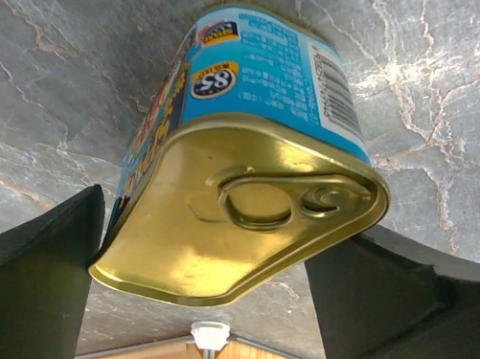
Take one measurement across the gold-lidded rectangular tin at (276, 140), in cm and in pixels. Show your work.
Actual size: about 9.6 cm
Edge pixels: (194, 306), (325, 44)
Size in pixels = sqrt((325 - 194)^2 + (306 - 44)^2) = 293 px
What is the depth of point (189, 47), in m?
0.10
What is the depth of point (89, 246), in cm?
13.3
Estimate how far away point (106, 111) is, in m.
0.14
